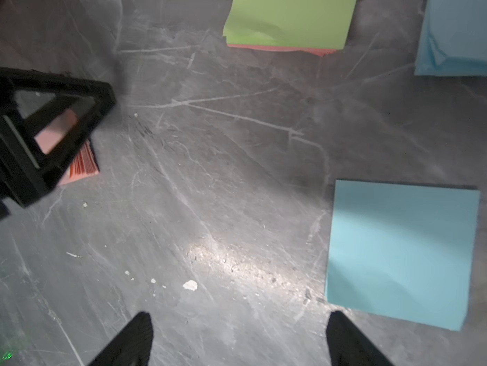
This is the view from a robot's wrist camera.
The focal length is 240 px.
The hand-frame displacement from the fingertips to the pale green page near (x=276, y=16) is 2.5 cm to the right, 11.3 cm up and 11.1 cm forward.
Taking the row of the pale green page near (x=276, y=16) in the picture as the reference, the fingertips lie below it.
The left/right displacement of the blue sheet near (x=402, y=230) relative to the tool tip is 10.4 cm to the right.
